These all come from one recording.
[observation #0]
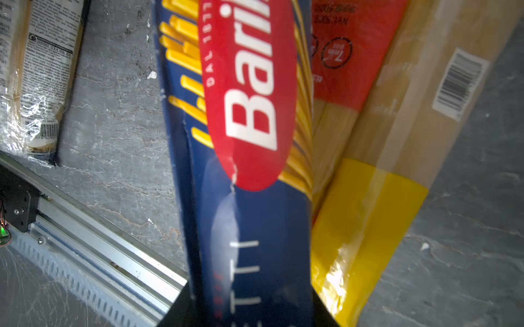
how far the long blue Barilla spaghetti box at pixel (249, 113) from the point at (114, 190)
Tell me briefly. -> Straight line: 262 millimeters.
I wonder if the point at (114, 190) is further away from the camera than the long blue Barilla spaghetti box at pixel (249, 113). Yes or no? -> Yes
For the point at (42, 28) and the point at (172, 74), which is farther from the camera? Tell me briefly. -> Looks like the point at (42, 28).
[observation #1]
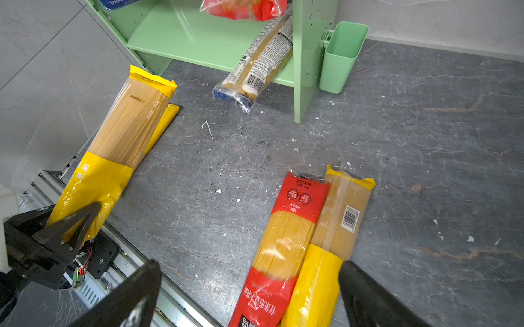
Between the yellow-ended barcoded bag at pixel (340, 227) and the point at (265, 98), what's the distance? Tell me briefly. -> Close to 333 millimeters.
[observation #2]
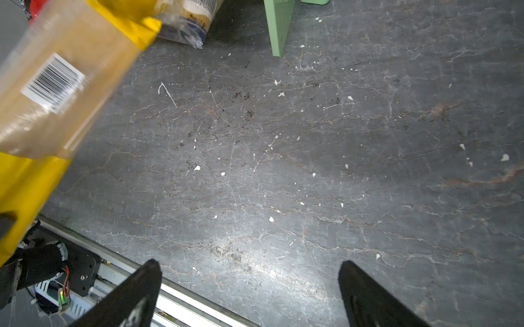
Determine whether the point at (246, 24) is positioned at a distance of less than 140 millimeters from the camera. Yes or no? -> No
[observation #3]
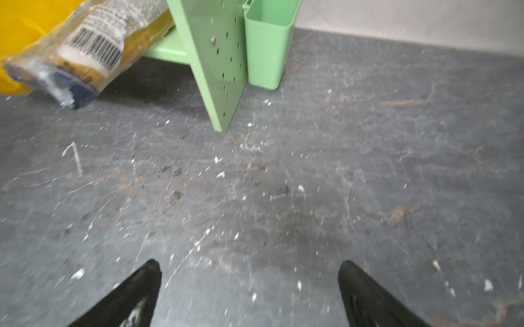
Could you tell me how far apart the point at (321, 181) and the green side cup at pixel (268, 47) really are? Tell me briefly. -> 185 millimeters or so.
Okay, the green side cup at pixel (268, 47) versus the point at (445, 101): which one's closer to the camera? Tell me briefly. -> The green side cup at pixel (268, 47) is nearer.
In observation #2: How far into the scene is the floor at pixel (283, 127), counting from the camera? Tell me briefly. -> The depth is 316 millimeters.
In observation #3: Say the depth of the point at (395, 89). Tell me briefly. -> Roughly 311 millimeters.
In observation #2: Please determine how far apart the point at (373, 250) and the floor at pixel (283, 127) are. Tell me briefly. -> My estimate is 220 millimeters.
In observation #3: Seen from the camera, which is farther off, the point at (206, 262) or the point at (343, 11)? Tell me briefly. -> The point at (343, 11) is more distant.
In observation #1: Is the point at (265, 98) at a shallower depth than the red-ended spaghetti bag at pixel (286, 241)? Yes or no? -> No
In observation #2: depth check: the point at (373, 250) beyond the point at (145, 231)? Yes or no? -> No
